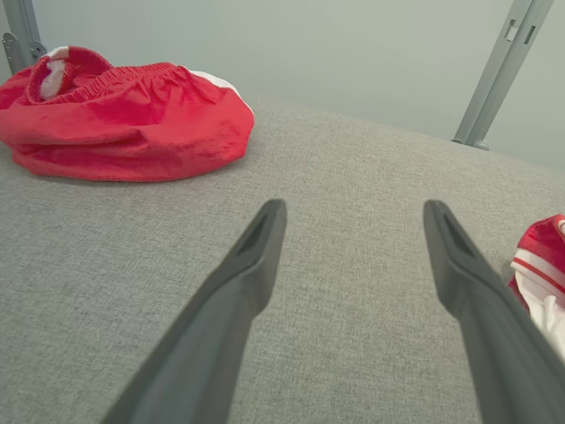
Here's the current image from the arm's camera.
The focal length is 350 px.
pixel <515, 195> observed depth: 0.325 metres
closer one (pixel <116, 321>, pixel <494, 103>): pixel <116, 321>
farther target (pixel <519, 253>, pixel <488, 88>): pixel <488, 88>
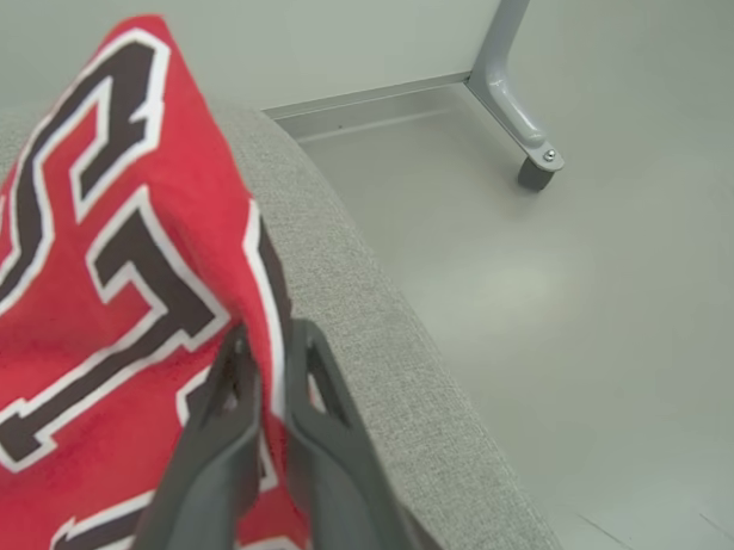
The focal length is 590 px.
pixel <683, 375> observed depth: 0.700 metres
closer one (pixel <559, 88>, pixel <524, 260>): pixel <524, 260>
farther target (pixel <499, 67>, pixel <402, 426>): pixel <499, 67>
